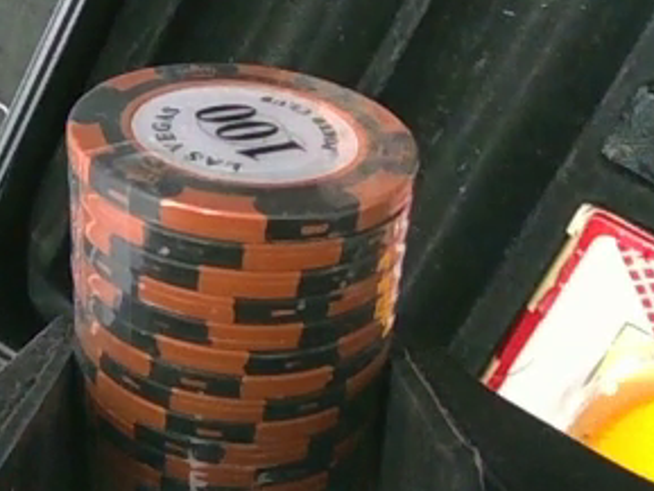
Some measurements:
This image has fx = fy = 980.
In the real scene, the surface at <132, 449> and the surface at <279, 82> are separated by five centimetres, point to point.
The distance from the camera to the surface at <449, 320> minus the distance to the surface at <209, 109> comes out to eleven centimetres.
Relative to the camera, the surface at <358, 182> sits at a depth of ten centimetres.
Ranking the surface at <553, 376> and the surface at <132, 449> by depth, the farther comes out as the surface at <553, 376>.
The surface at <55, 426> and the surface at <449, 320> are twelve centimetres apart.
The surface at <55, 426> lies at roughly eleven centimetres from the camera.
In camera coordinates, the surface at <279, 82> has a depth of twelve centimetres.
